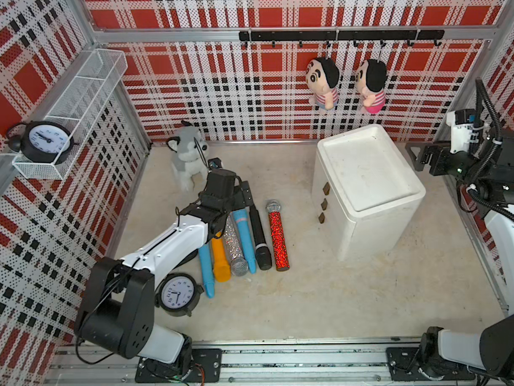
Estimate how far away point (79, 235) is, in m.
0.872
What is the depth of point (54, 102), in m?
0.735
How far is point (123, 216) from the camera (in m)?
1.083
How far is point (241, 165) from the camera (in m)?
1.164
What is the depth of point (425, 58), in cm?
100.6
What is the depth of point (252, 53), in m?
0.987
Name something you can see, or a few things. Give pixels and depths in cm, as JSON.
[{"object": "red rhinestone microphone", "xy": [279, 245], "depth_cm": 92.7}, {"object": "pink-dressed plush doll", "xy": [371, 74], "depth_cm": 95.5}, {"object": "black alarm clock in basket", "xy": [50, 142], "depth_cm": 65.4}, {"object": "blue-shorts plush doll", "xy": [322, 75], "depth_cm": 93.0}, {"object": "aluminium base rail", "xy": [372, 376], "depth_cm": 74.1}]
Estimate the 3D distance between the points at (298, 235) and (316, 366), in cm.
35.3
